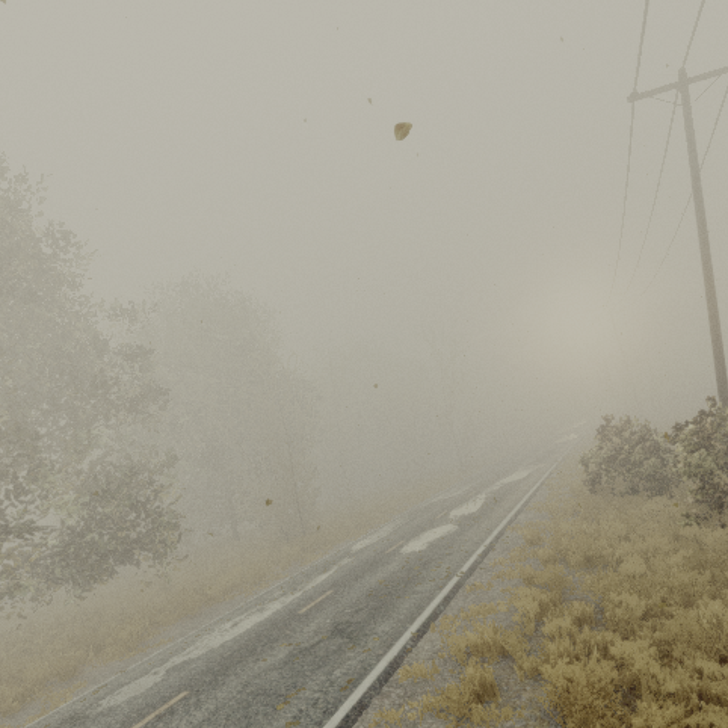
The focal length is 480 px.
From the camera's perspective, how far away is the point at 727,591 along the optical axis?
7.11m

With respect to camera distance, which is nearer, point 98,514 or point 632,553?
point 632,553

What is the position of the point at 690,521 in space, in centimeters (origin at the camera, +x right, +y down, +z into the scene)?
(761, 370, 1048)

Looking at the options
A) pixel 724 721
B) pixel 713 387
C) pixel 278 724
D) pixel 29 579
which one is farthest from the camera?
pixel 713 387

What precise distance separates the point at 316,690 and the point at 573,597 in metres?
5.05

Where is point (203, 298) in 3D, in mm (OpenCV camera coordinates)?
(-9940, -3885, 31366)

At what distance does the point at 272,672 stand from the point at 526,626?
15.1 feet

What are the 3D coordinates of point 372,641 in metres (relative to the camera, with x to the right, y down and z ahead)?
(0.16, 5.30, 8.78)

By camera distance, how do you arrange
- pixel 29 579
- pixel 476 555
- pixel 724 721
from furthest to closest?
pixel 29 579
pixel 476 555
pixel 724 721

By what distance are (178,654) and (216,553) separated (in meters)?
19.5

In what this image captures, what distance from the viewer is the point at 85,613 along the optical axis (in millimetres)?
20098

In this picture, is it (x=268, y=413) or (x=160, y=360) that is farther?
(x=160, y=360)

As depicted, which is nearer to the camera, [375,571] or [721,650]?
[721,650]

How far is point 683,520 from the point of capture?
10.1 meters

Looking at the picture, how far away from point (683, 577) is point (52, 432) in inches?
791

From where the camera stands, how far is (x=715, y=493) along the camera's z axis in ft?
32.4

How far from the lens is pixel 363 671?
766 cm

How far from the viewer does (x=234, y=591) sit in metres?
17.9

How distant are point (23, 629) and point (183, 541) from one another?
13.1 meters

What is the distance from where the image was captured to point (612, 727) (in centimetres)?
487

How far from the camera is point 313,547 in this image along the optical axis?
73.7 feet

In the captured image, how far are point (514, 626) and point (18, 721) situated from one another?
35.3ft

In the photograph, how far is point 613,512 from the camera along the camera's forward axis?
517 inches
